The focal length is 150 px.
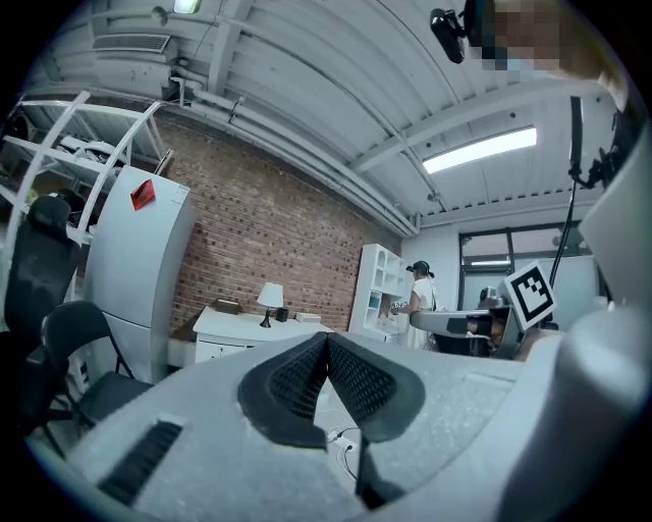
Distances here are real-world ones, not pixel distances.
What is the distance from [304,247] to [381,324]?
162.8 cm

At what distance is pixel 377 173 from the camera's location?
84.55 inches

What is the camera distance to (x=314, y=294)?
6.106 ft

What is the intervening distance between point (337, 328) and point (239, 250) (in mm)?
1605

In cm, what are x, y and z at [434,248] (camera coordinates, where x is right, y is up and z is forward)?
(216.2, 16.9, 267.7)

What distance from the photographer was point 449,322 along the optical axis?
0.132m

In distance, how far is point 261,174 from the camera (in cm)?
154.4

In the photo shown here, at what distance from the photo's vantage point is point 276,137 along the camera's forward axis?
4.462ft

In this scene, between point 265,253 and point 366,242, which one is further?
point 366,242

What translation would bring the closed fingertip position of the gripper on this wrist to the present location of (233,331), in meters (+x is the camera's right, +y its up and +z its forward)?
(-0.617, -0.446, 0.762)

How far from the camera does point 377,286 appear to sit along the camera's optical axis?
6.855 ft

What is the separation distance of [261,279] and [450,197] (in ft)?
10.472

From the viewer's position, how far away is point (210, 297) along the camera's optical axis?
1210 millimetres

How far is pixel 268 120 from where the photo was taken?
1.139 meters

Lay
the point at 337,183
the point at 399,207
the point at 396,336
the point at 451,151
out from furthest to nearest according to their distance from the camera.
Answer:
the point at 399,207 → the point at 337,183 → the point at 396,336 → the point at 451,151

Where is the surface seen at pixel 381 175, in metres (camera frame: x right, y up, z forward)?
(0.875, 1.268, 2.165)

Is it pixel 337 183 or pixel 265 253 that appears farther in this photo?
pixel 337 183

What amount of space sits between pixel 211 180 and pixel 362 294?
226.0 cm

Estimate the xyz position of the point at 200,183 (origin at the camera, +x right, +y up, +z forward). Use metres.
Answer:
(-1.226, 0.723, 1.170)

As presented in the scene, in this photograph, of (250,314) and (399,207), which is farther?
(399,207)

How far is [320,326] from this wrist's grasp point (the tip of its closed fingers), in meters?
1.607

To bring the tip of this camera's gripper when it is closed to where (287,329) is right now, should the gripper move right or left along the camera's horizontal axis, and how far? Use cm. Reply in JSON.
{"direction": "left", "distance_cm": 33.4}

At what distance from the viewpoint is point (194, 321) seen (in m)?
1.095

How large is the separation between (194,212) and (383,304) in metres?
2.869

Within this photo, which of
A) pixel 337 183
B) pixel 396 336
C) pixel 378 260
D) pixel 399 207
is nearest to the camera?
pixel 396 336

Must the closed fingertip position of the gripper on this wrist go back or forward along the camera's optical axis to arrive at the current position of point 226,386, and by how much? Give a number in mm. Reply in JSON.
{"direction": "back", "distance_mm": 66}

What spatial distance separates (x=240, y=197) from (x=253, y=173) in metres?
0.321
